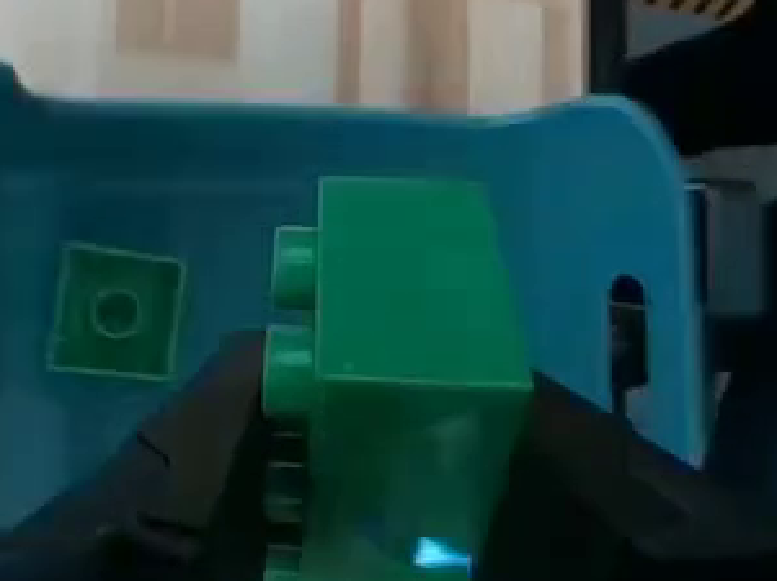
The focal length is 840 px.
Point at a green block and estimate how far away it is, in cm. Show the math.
Pixel: (114, 334)
Edges: (109, 374), (124, 251)
Size in pixels = √((124 - 109)² + (374 - 251)²) = 124 px
Actual size ≈ 3.4 cm
Depth = focal length × actual size / size in pixels = 840 × 3.4 / 124 = 23.0 cm
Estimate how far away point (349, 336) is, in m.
0.078
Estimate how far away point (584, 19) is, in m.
0.320
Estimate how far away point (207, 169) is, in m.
0.225
